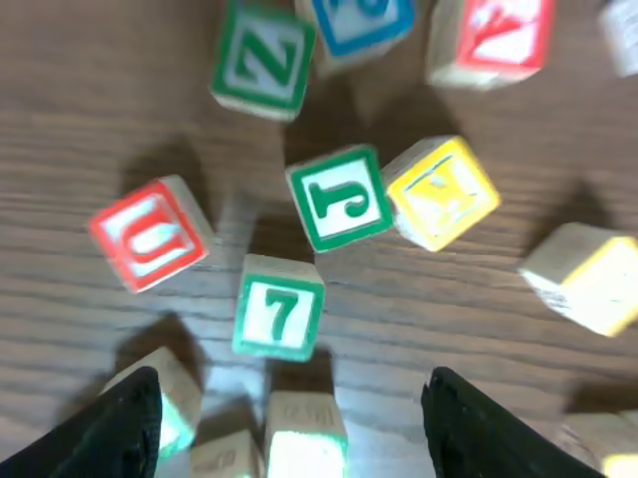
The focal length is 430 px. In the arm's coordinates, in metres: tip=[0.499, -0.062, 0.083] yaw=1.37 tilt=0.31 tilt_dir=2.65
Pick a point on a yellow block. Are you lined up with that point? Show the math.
Yellow block: pixel (443, 195)
Spot straight below the gripper: (270, 306)
Error right in the image ≈ 0.060 m
Error up in the image ≈ 0.040 m
Image right, in the arm's axes = (cos(yaw), sin(yaw)) = (cos(1.37), sin(1.37)) = (0.199, 0.980)
Image up, in the arm's axes = (-sin(yaw), cos(yaw)) = (-0.980, 0.199)
Move = error right · image right + error up · image up = 0.060 · (0.199, 0.980) + 0.040 · (-0.980, 0.199) = (-0.027, 0.067) m
Target = tip + move = (0.499, -0.062) + (-0.027, 0.067) = (0.472, 0.005) m
Distance to move = √((-0.027)² + 0.067²) = 0.072 m
Lined up (within 0.02 m)? 0.072 ≥ 0.02, so no
